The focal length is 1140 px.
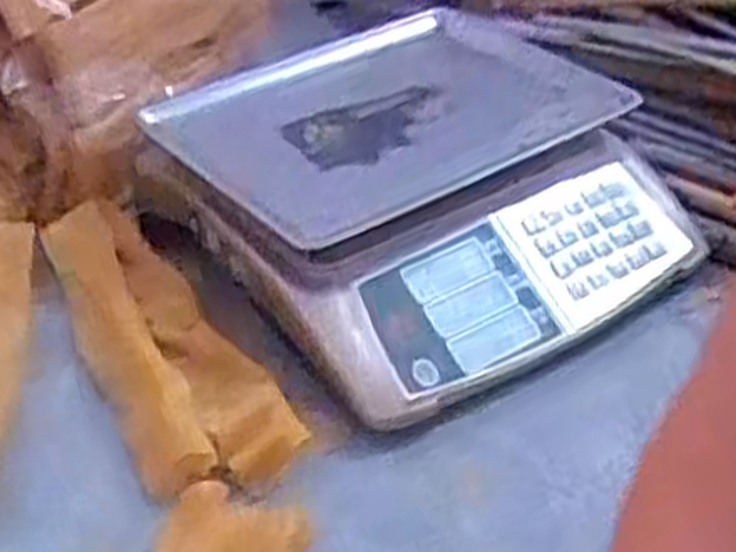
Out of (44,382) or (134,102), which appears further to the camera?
(134,102)

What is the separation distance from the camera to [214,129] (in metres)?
0.89

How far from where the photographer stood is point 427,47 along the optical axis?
1.02 m

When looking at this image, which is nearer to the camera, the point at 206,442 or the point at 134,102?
the point at 206,442

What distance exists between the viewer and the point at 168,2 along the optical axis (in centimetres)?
99.4

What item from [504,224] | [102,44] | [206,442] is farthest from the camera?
[102,44]

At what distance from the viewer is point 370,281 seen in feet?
2.59

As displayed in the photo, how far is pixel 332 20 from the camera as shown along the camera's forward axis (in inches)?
58.65

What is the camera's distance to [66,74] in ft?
3.01

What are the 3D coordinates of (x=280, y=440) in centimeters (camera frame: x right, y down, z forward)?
(-5.7, 10.7, 72.6)

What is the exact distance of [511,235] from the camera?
33.40 inches

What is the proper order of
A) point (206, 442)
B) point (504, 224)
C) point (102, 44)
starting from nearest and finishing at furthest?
point (206, 442)
point (504, 224)
point (102, 44)

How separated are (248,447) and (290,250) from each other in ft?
0.47

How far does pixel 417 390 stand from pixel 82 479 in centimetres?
23.0

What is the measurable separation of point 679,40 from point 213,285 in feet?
1.58

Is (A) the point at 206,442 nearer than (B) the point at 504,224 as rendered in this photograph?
Yes

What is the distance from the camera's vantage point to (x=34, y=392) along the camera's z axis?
774mm

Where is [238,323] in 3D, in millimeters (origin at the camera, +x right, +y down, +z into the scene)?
(-94, 35, 814)

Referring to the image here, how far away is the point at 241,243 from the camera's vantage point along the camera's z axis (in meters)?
0.79

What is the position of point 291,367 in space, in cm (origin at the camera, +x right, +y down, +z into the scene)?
(-5.3, 6.3, 77.8)

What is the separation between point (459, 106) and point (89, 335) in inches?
13.96

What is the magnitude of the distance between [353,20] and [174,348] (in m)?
0.82

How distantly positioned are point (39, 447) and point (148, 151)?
0.27m
